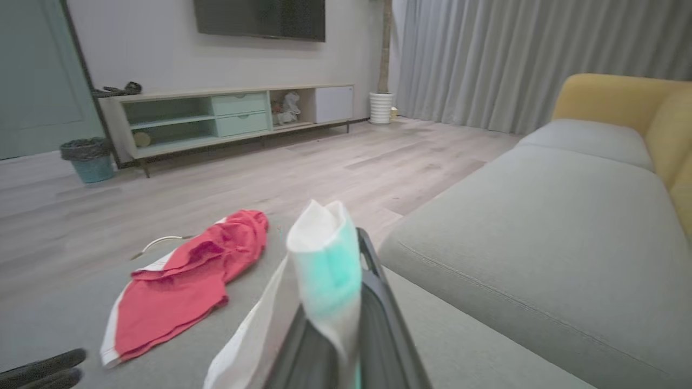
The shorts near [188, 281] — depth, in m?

0.4m

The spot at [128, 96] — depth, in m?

1.5m

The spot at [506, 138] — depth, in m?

2.9m

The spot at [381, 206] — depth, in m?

1.4m

